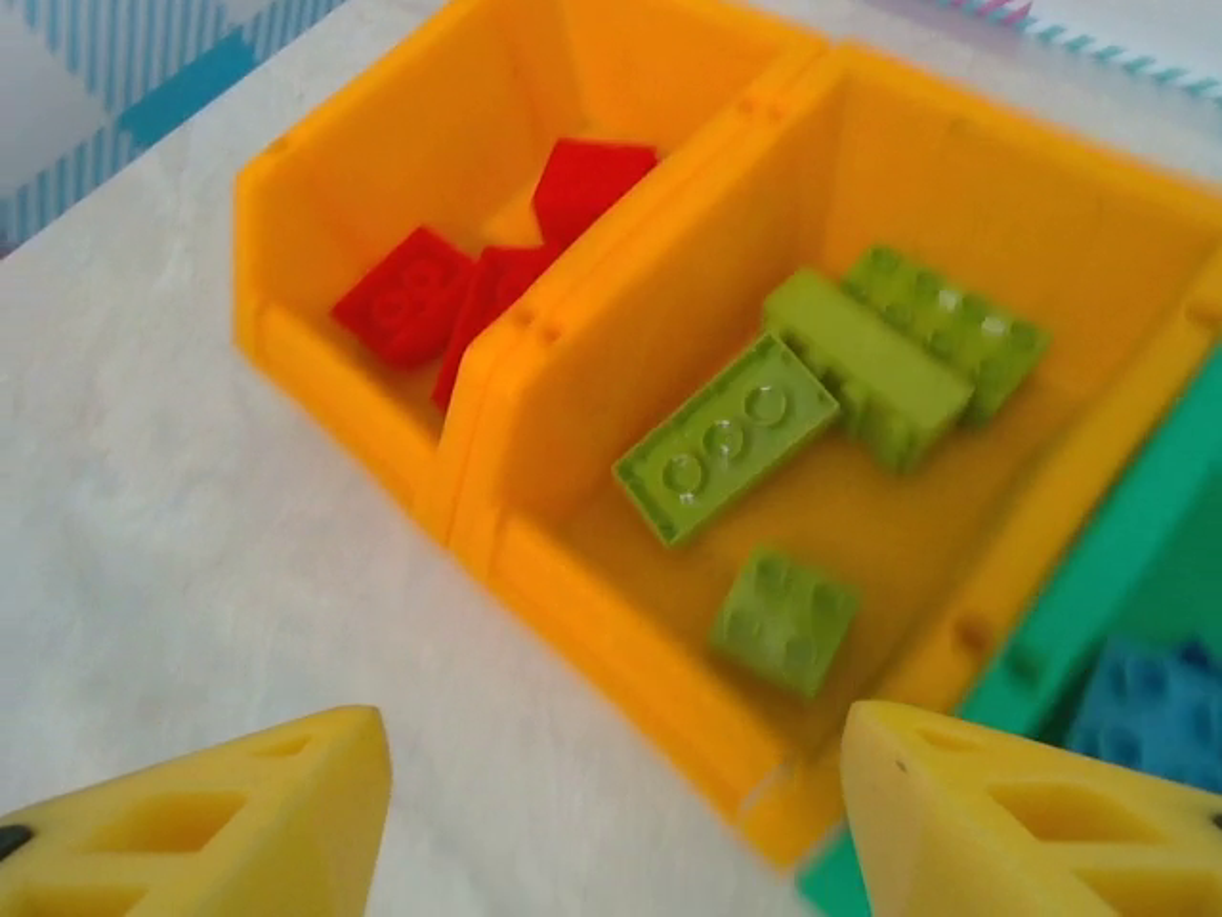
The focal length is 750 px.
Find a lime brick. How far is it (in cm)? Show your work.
Position in the image: (766, 402)
Edges: (642, 511), (807, 370)
Size in the image = √((807 − 642)² + (511 − 370)²) = 217 px
True size ≈ 6.6 cm
Depth = focal length × true size ÷ size in the image = 750 × 6.6 ÷ 217 = 22.8 cm
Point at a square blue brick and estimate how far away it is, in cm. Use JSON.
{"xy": [1152, 705], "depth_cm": 15.4}
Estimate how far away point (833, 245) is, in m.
0.256
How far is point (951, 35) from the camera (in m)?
0.334
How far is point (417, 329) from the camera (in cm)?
26.4
